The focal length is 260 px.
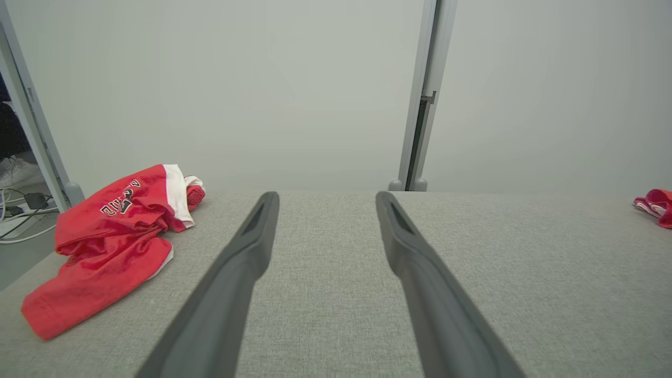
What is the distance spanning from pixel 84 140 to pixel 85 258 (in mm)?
620

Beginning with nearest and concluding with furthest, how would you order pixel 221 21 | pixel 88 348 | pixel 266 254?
pixel 266 254 < pixel 88 348 < pixel 221 21

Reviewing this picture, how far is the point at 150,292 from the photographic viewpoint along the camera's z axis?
0.245m

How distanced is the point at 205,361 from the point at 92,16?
0.853m

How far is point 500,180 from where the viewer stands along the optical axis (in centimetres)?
81.4

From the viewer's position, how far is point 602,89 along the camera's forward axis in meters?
0.692

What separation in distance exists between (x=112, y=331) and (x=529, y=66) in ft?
3.132

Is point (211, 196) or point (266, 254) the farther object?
point (211, 196)

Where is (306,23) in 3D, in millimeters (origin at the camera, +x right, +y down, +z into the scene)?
(-67, -375, 600)

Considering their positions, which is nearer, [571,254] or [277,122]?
[571,254]

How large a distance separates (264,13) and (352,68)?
24.1 cm

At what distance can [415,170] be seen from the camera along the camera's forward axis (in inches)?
31.70

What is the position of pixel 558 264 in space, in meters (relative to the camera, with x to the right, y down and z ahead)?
(0.257, 0.097, 0.284)

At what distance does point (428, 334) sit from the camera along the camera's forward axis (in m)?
0.060

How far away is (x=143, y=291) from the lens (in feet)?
0.805

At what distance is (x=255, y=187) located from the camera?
76.9 centimetres

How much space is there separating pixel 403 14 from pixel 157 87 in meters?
0.637

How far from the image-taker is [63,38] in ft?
1.867

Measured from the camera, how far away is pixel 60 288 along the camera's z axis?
0.692 feet

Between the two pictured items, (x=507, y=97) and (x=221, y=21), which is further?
(x=507, y=97)

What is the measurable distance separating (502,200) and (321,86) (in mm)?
483

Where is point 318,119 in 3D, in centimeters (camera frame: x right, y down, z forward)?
(-4.5, -16.9, 69.8)

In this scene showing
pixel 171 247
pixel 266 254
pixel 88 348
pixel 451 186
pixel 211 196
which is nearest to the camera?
pixel 266 254
